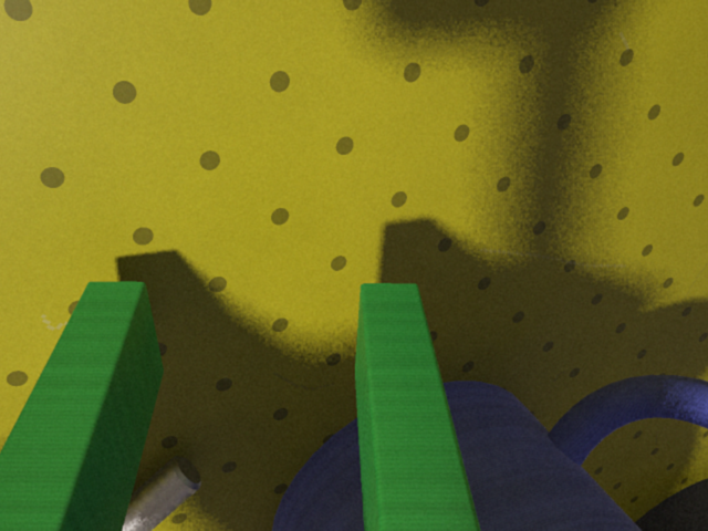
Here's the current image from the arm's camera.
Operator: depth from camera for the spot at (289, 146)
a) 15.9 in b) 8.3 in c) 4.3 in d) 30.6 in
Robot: c)
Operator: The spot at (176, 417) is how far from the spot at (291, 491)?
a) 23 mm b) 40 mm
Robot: b)
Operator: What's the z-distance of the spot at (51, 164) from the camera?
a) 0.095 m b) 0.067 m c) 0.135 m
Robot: a)
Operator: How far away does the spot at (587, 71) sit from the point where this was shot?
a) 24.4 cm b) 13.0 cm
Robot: b)
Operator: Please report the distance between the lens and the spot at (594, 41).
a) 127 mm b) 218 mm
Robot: a)
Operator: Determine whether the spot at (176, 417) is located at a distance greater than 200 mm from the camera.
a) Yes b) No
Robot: b)
